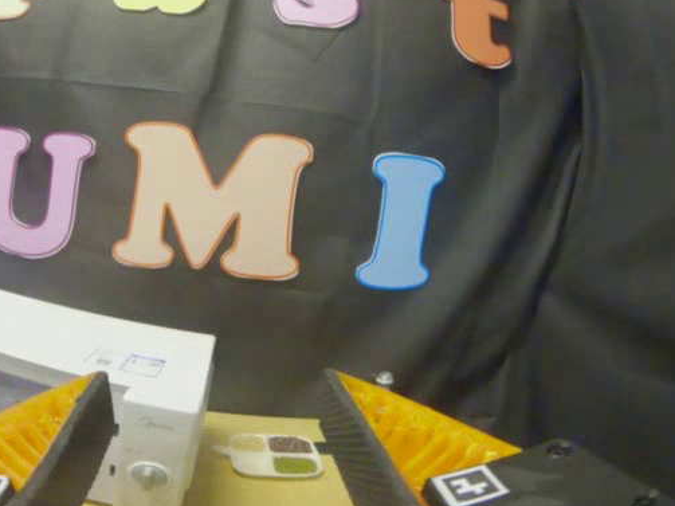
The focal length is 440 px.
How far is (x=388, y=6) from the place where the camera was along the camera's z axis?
874 millimetres

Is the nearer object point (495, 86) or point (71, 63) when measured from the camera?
point (71, 63)

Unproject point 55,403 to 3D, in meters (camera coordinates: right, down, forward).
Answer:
(-0.086, 0.060, 0.111)

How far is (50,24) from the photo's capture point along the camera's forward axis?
26.56 inches

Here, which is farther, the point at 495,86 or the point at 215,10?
the point at 495,86

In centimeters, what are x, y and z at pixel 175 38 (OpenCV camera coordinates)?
(-32.4, -51.7, 75.9)

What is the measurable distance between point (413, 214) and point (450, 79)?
0.368 m

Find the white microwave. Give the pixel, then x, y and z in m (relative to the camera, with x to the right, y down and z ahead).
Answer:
(59, 369), at (-0.279, 0.153, 0.372)

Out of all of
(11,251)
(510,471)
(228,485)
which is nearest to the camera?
(510,471)

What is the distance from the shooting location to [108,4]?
709mm

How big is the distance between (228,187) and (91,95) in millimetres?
368

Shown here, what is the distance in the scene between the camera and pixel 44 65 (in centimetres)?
68.3

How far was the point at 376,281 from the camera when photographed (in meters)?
0.890

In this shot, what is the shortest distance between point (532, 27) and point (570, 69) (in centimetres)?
16.8

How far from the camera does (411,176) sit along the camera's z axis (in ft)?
2.942

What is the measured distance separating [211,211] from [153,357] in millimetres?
388

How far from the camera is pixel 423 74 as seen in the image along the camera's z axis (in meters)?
0.894

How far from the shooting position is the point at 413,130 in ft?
2.931
